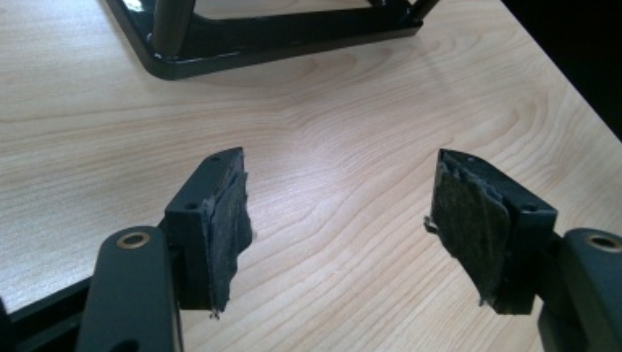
Quick one: depth of pixel <491, 283>, in millimeters?
=> 78 mm
Quick one: depth of pixel <120, 104>, in millimeters?
=> 168 mm
Quick one: depth of pixel <10, 136>, in millimeters?
=> 139 mm
